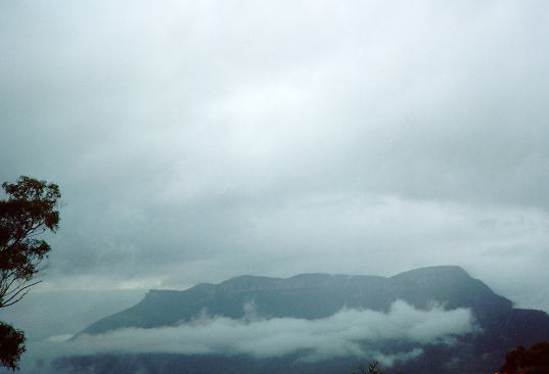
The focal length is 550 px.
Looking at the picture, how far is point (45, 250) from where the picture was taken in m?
16.9

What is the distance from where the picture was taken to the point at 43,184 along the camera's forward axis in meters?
16.9

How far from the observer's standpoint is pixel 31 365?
74480 mm

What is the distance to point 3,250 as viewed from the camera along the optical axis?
642 inches

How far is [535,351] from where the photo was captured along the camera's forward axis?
64.7ft

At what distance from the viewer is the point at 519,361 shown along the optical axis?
64.2 ft

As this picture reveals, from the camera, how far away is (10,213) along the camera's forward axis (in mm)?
16356

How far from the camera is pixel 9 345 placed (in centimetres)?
1552
